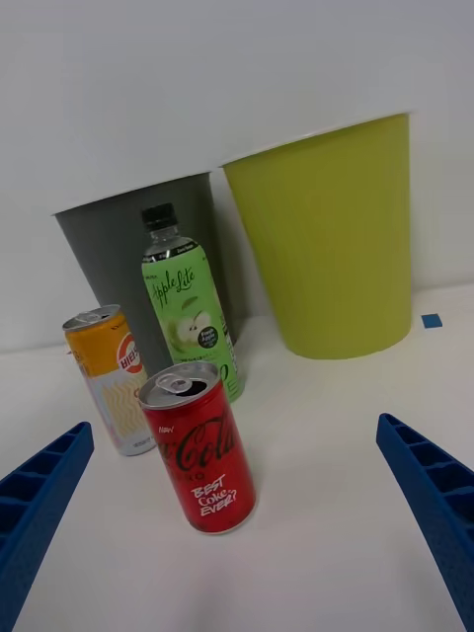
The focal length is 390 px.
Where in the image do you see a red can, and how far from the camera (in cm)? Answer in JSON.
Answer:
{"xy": [199, 448], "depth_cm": 22.7}

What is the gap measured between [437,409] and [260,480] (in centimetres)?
15.4

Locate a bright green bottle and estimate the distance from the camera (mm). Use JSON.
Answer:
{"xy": [189, 305], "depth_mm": 357}

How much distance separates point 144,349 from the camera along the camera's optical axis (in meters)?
0.478

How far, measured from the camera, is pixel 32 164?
23.19 inches

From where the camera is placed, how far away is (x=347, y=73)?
0.453 meters

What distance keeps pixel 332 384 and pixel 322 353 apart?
5.5cm

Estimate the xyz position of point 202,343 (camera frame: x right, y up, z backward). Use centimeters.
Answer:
(-3.1, -2.5, -36.9)

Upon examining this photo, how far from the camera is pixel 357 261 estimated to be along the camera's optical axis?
1.239ft

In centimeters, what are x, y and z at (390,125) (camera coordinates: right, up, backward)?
(13.6, 16.8, -33.8)

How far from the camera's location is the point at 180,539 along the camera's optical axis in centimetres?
25.8

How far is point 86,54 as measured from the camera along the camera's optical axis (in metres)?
0.509

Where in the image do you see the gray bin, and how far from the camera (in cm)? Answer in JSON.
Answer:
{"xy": [104, 247], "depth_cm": 42.1}

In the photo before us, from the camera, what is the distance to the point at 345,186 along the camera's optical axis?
0.345 m

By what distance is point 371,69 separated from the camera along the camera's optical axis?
446mm

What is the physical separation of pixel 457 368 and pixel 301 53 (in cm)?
39.5

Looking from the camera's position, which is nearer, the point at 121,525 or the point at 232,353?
the point at 121,525

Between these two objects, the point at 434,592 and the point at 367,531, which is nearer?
the point at 434,592

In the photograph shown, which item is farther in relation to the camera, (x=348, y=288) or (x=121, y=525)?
(x=348, y=288)

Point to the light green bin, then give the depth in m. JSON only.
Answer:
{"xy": [332, 241], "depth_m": 0.369}

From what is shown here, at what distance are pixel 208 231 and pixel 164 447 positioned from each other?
0.981ft
